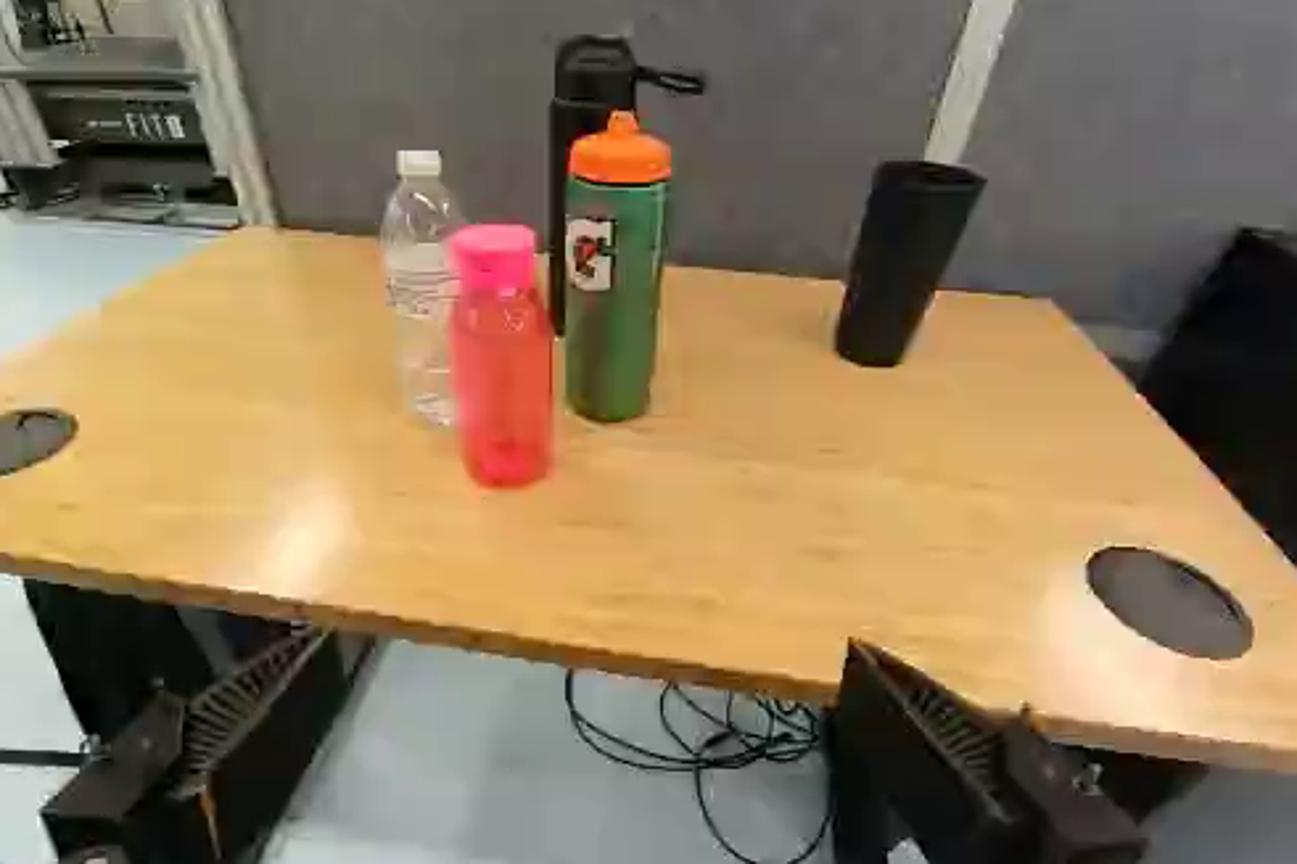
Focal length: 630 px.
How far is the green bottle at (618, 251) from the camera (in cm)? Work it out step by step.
Physical span ~ 21.5 cm
Opposite edges: (618, 112), (618, 418)
Span in pixels = 418 - 112 = 306 px
Depth = focal length * physical span / span in pixels = 630 * 21.5 / 306 = 44.3 cm
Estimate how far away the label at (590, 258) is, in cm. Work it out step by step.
Physical span ~ 4.9 cm
Opposite edges: (590, 217), (590, 291)
Span in pixels = 291 - 217 = 74 px
Depth = focal length * physical span / span in pixels = 630 * 4.9 / 74 = 41.7 cm
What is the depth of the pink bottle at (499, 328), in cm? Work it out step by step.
Physical span ~ 16.8 cm
Opposite edges: (496, 225), (505, 483)
Span in pixels = sqrt((505 - 496)**2 + (483 - 225)**2) = 258 px
Depth = focal length * physical span / span in pixels = 630 * 16.8 / 258 = 41.0 cm
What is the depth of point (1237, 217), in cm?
69.5
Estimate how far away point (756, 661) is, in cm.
34.9
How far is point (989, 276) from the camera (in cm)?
78.2
